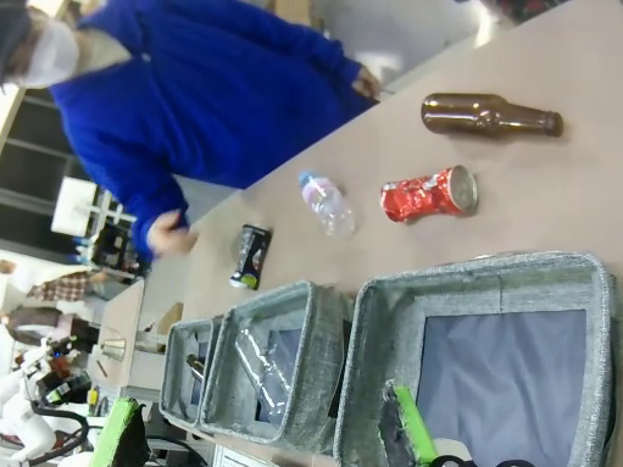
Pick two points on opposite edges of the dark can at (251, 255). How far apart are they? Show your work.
Real span ≈ 12.7 cm
Endpoints: (243, 288), (258, 227)
Apparent span = √((258 − 243)² + (288 − 227)²) = 63 px
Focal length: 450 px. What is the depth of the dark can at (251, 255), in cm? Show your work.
Depth = focal length × real span ÷ apparent span = 450 × 12.7 ÷ 63 = 90.7 cm
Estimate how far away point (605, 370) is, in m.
0.240
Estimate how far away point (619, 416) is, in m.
0.273
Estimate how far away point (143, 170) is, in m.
0.904
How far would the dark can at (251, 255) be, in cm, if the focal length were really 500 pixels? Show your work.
Depth = focal length × real span ÷ apparent span = 500 × 12.7 ÷ 63 = 100.8 cm
